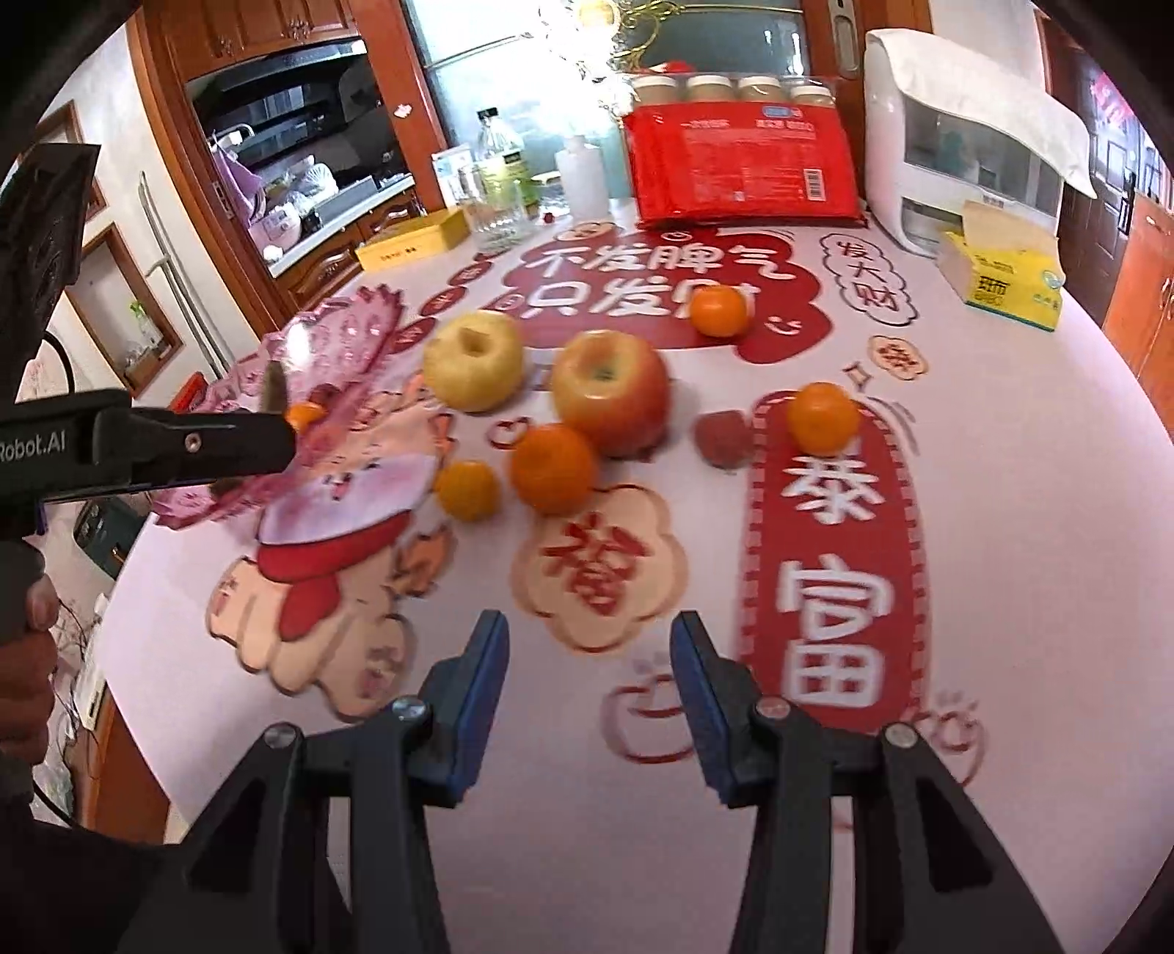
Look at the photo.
Q: Before the grasp: does the tangerine at (552,461) fit within a 10 cm grip aperture?
A: Yes.
Q: which is deeper the apple at (609,379) or the red package
Reply in plain English.
A: Of the two, the apple at (609,379) and the red package, the farther is the red package.
Q: To grasp the apple at (609,379), what opening width is needed? (Unit: centimeters) A rough figure will do. Reply in plain English.
A: A gripper closing on the apple at (609,379) needs an opening of about 6 cm.
